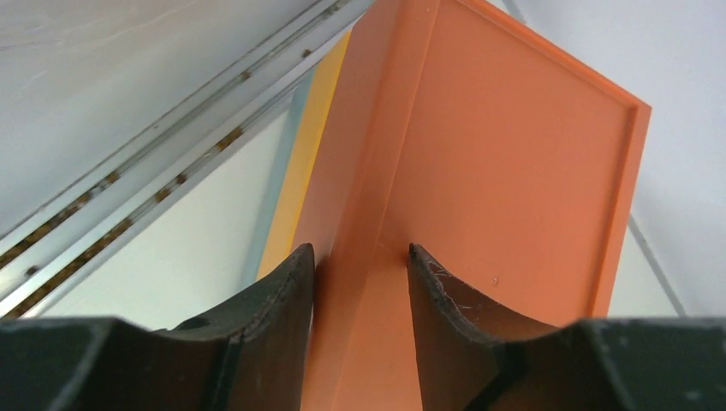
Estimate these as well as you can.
I'm wondering how far point <247, 42> is from point <206, 266>. Give it in millimeters.
Answer:
206 mm.
Camera distance of point <270, 50>? Give it in millimeters.
Answer:
357 mm.
how far away is point <344, 261> from the camera in this shot
Give it in millimeters.
Answer:
137 mm.
What is the depth value of point <206, 266>? Give it in millimeters.
Answer:
321 mm.
Depth of point <247, 42> from the viewer? Give it in millimeters.
Answer:
336 mm.
Checking: how far is point <31, 278> from my camera right now? Give it in millimeters.
Answer:
287 mm.
Could you tell me how far apart point <344, 261> and point <361, 86> really are? Give it in millimeters.
Answer:
76 mm.
